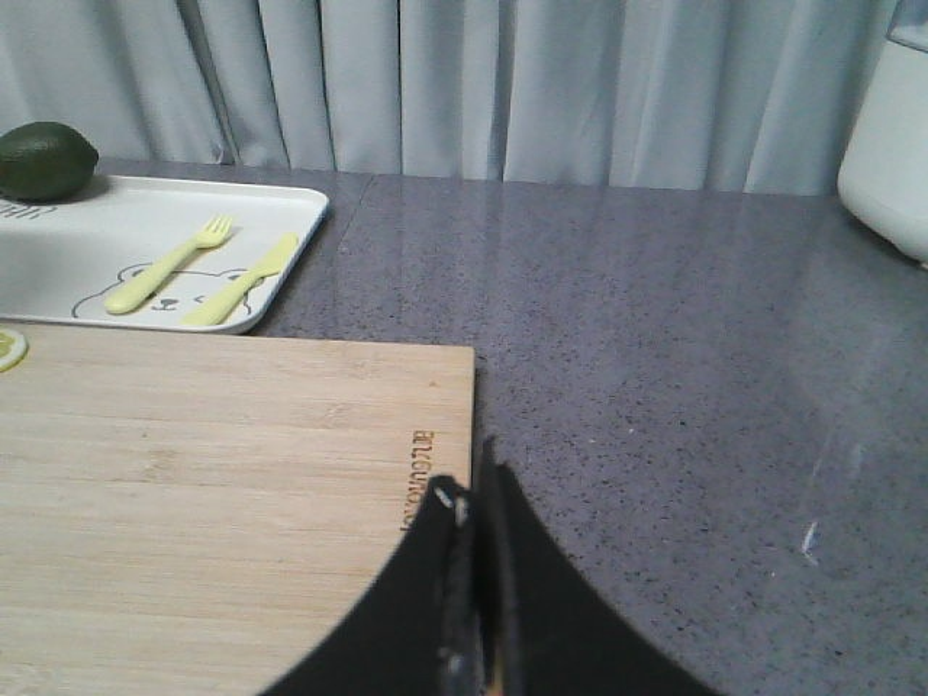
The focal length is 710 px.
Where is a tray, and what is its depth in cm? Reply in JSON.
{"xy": [68, 253], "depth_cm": 55.2}
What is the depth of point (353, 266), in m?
0.564
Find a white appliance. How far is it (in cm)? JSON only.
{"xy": [885, 167], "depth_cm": 58.5}
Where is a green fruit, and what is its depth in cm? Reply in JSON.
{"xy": [47, 158], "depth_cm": 60.7}
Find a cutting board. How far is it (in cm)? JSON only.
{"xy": [210, 492], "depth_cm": 31.7}
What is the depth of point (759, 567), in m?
0.314
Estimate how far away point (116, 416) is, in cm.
36.0
